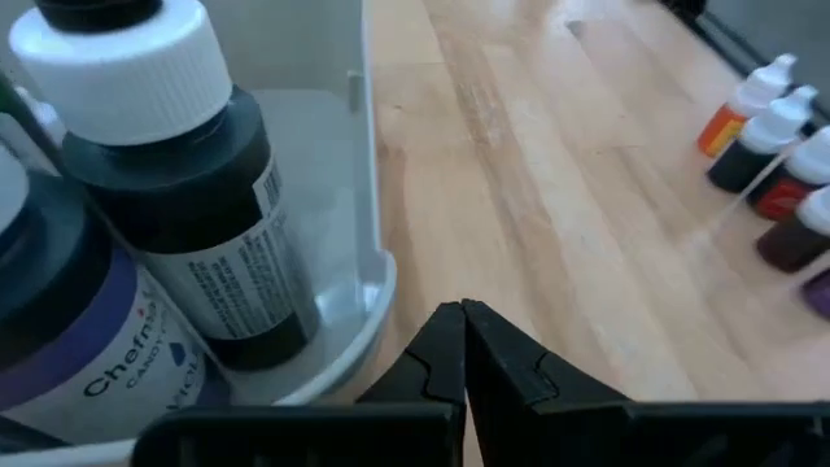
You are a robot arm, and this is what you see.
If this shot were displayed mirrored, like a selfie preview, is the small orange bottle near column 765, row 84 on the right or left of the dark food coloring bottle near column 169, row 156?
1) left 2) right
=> 1)
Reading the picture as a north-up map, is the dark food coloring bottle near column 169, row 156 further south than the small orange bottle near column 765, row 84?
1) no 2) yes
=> 2)
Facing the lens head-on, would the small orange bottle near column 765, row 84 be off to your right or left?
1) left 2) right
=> 1)
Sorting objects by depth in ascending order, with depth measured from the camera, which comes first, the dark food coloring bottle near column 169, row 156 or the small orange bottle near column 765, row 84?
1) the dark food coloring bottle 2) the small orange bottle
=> 1)
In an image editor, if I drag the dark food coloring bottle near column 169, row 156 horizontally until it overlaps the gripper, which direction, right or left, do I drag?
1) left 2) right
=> 2)
